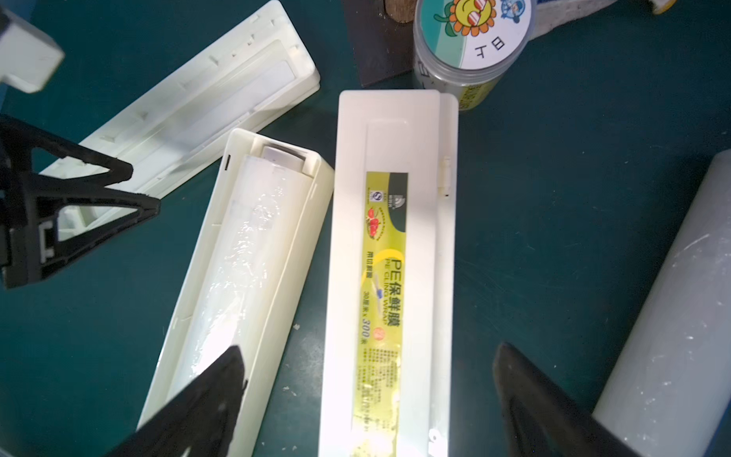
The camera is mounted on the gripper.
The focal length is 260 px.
Compared to the shut dispenser located at 346,236, how much farther from the lens is the open dispenser located at 301,236? Report lengths in mm. Answer in a sentence. Seen from the camera, the open dispenser located at 301,236 lies further off than the shut dispenser located at 346,236 by about 52 millimetres.
Compared to pixel 67,181, how much farther from the lens is pixel 642,161? Report lengths in mm. Answer in a sentence. Seen from the camera, pixel 642,161 lies further off than pixel 67,181 by about 75 millimetres.
Compared to pixel 388,103, how much farther from the lens is pixel 335,73? Report lengths in mm. Answer in a sentence. Seen from the camera, pixel 335,73 lies further off than pixel 388,103 by about 104 millimetres.
